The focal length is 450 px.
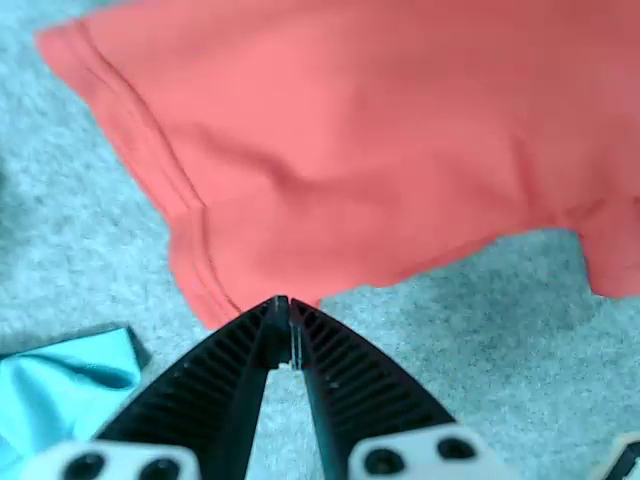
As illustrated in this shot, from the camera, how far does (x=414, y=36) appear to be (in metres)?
0.176

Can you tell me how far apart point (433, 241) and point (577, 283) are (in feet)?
0.247

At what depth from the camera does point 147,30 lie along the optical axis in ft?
0.585

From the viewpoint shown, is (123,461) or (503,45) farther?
(503,45)

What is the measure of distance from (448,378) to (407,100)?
5.61 inches

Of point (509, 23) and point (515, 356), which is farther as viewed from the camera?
point (515, 356)

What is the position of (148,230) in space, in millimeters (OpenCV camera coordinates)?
(-73, -2, 208)

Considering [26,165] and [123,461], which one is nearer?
[123,461]

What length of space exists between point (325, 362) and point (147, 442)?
0.039 m

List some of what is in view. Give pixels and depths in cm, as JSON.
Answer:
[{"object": "teal shirt", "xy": [60, 375], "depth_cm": 21.9}]

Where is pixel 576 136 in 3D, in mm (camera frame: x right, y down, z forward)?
(112, -41, 190)

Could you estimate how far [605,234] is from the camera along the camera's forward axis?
0.203 m

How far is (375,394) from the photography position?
90mm

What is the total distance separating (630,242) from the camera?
7.96 inches

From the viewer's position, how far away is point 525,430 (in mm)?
251

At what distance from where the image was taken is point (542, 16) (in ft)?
0.573

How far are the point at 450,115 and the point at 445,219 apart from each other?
45 millimetres

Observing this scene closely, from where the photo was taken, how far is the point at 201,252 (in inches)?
8.06
